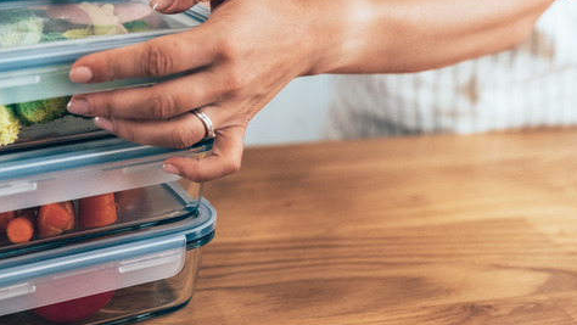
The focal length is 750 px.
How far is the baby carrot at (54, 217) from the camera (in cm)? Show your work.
Opposite edges: (37, 220), (75, 220)
Real size ≈ 3.2 cm
Size in pixels = 75 - 37 = 38 px
Distance from the camera = focal length * real size / size in pixels = 750 * 3.2 / 38 = 63.2 cm
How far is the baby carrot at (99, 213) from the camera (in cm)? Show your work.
Opposite edges: (77, 211), (117, 211)
Real size ≈ 3.4 cm
Size in pixels = 117 - 77 = 40 px
Distance from the camera = focal length * real size / size in pixels = 750 * 3.4 / 40 = 63.8 cm
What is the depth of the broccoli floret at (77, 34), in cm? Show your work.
Opposite edges: (62, 35), (92, 32)
Real size ≈ 2.5 cm
Size in pixels = sqrt((92 - 62)^2 + (35 - 32)^2) = 30 px
Distance from the camera = focal length * real size / size in pixels = 750 * 2.5 / 30 = 62.5 cm
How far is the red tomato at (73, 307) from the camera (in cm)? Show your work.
Opposite edges: (34, 312), (114, 294)
Real size ≈ 7.3 cm
Size in pixels = sqrt((114 - 34)^2 + (312 - 294)^2) = 82 px
Distance from the camera = focal length * real size / size in pixels = 750 * 7.3 / 82 = 66.8 cm
